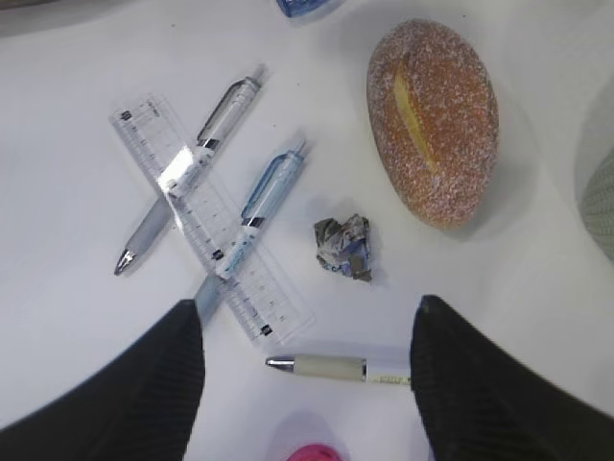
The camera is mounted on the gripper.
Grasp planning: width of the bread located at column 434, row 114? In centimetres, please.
6.1 cm
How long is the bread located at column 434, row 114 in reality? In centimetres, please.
11.3 cm
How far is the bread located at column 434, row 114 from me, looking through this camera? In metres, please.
0.229 m
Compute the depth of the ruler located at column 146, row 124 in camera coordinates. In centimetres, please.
28.6 cm
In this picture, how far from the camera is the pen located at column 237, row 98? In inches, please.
11.2 in
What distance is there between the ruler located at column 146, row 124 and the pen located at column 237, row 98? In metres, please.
0.057 m
